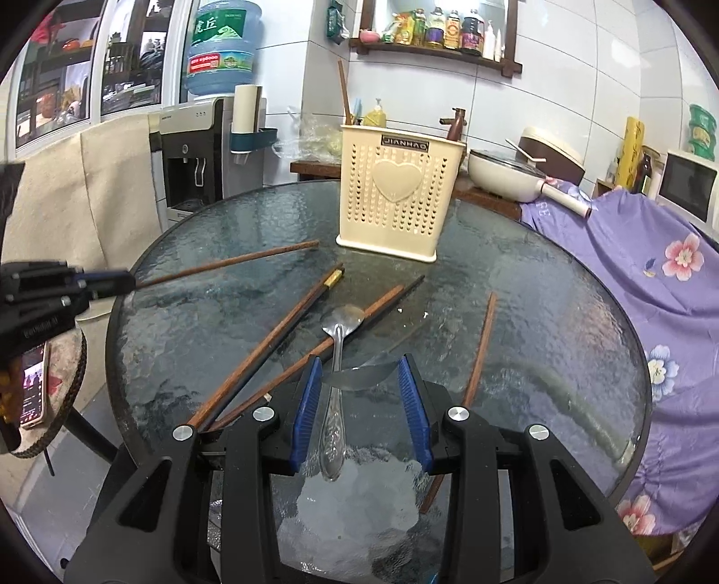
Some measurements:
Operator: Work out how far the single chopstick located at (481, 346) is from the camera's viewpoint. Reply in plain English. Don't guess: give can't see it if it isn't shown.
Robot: Somewhere near 22.9 centimetres.
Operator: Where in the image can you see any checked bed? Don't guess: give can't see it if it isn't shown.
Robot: can't see it
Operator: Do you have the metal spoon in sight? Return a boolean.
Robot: True
